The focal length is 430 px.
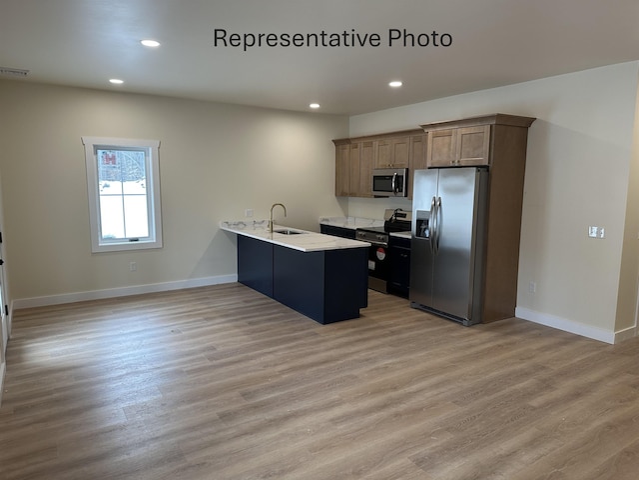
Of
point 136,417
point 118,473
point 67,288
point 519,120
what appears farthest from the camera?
point 67,288

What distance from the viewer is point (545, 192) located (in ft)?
15.4

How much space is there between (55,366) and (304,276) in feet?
8.28

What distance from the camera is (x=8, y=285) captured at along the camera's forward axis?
486 centimetres

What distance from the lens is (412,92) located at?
17.7 feet

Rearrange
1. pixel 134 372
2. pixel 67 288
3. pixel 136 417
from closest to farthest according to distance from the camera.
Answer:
1. pixel 136 417
2. pixel 134 372
3. pixel 67 288

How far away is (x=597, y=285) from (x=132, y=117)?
580 cm

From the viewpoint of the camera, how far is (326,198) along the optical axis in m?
7.46

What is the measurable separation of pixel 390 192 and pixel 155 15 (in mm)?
4085

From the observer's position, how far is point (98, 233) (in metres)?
5.60

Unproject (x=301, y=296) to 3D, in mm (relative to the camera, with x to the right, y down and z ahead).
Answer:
(-217, 663, 5062)

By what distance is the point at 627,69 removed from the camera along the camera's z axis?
157 inches

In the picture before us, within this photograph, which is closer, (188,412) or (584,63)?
(188,412)

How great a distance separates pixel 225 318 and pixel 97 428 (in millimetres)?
2256

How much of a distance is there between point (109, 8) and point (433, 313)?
434cm

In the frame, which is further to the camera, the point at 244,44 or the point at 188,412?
the point at 244,44

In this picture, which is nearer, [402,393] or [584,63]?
[402,393]

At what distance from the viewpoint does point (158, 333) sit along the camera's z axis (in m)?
4.43

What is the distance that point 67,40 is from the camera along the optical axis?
3486 mm

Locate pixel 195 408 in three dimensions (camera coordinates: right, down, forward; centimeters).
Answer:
(-86, 117, 298)

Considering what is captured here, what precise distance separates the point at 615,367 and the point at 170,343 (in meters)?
4.02

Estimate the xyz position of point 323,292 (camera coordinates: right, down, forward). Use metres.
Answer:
(0.05, 0.57, 4.66)

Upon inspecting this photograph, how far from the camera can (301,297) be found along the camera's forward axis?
5.07 meters
